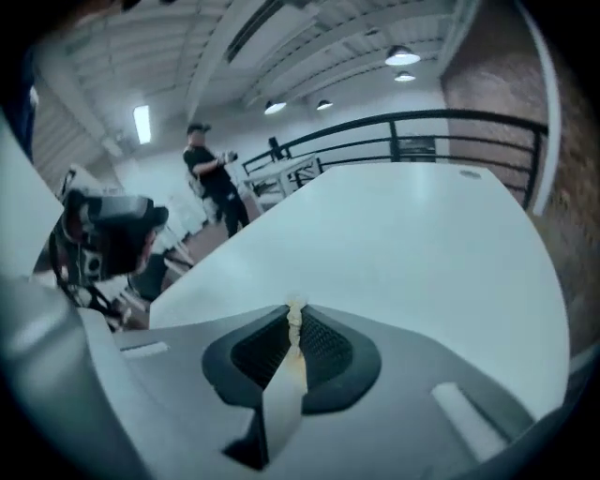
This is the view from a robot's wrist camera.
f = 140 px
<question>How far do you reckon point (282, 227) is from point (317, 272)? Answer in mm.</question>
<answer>144</answer>
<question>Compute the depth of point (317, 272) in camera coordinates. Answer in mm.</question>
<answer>173</answer>
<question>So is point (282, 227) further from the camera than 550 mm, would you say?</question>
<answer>No.</answer>
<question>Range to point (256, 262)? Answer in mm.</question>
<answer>224</answer>
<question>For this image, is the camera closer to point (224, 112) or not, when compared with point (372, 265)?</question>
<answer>No.</answer>
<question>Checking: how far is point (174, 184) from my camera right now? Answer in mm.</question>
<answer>2577</answer>
